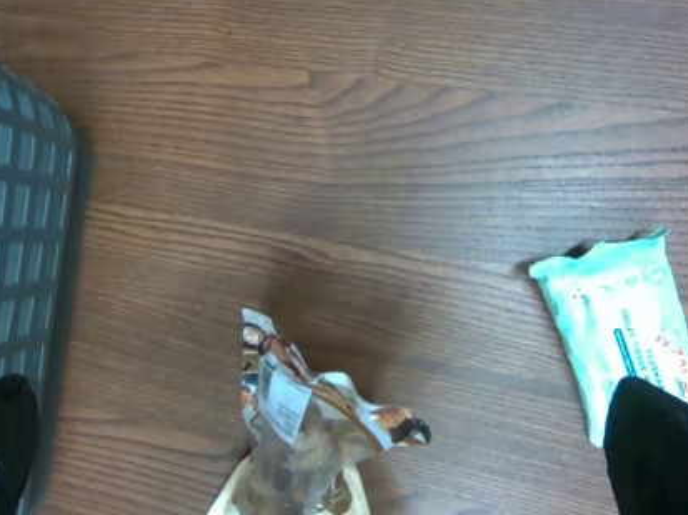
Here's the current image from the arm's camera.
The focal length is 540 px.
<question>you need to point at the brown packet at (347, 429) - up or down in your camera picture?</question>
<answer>down</answer>
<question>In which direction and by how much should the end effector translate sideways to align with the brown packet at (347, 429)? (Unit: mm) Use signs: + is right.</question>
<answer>19</answer>
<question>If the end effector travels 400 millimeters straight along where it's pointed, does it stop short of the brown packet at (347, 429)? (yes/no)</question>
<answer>No.</answer>
